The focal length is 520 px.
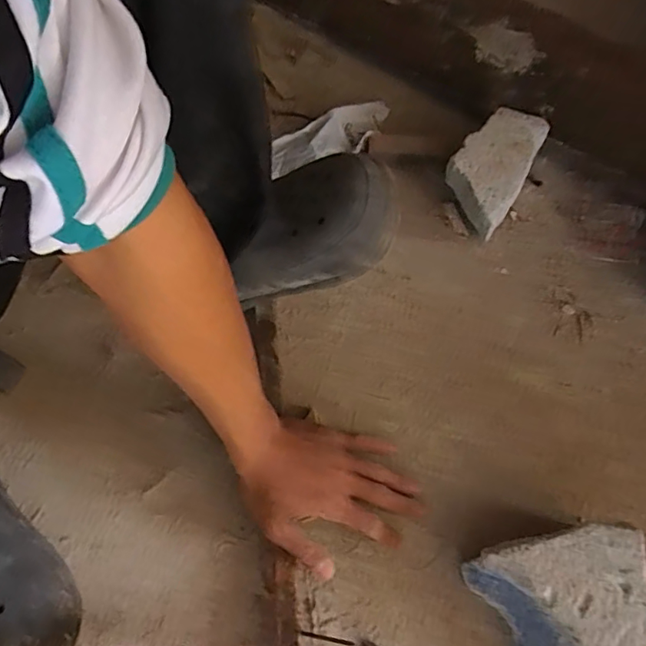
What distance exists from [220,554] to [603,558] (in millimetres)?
315

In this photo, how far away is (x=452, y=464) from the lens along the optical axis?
1.641 ft

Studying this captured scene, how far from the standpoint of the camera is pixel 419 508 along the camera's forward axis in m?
0.471

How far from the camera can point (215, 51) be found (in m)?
0.279

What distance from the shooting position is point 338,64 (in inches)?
28.75

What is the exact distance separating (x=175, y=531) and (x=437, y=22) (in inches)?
26.34

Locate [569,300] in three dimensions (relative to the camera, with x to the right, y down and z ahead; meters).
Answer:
(0.273, -0.024, 0.578)

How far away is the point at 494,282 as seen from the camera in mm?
590

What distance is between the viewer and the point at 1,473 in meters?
0.492

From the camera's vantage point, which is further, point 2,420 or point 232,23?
point 2,420

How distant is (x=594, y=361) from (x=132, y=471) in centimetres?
48.3

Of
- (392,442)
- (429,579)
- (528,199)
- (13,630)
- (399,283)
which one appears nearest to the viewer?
(13,630)

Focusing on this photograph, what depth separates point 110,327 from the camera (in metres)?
0.536

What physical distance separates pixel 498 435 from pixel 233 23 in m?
0.424

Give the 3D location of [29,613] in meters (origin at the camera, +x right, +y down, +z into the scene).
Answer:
(-0.219, 0.217, 0.380)

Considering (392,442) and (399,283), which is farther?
(399,283)

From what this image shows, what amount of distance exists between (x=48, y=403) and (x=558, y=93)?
66.7 cm

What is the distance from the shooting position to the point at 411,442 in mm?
506

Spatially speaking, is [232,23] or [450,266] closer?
[232,23]

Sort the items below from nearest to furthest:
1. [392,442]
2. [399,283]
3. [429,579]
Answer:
1. [429,579]
2. [392,442]
3. [399,283]

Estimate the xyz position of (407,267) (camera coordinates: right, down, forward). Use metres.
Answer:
(0.096, -0.063, 0.594)

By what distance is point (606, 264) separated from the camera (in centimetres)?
59.3

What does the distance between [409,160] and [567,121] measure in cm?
19.1
